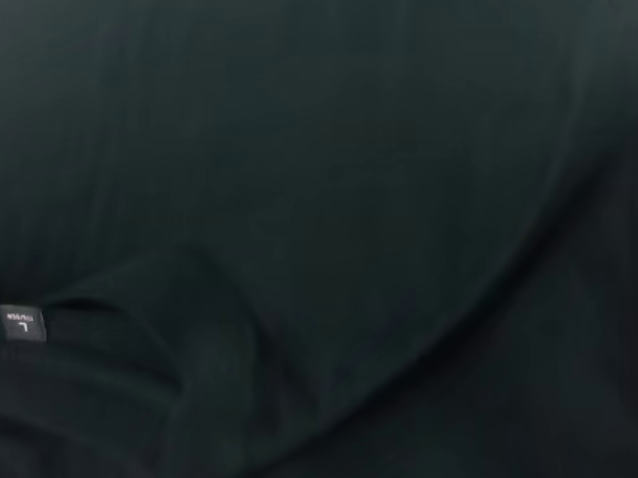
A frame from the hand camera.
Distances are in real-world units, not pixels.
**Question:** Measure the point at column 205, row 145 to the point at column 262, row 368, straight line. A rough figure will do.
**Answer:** 0.11 meters.

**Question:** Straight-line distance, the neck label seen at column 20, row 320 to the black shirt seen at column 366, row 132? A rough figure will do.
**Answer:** 0.15 meters.

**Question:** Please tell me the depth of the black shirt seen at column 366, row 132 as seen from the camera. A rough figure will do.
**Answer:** 0.32 meters.

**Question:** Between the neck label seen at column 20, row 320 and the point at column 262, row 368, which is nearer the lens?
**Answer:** The point at column 262, row 368.

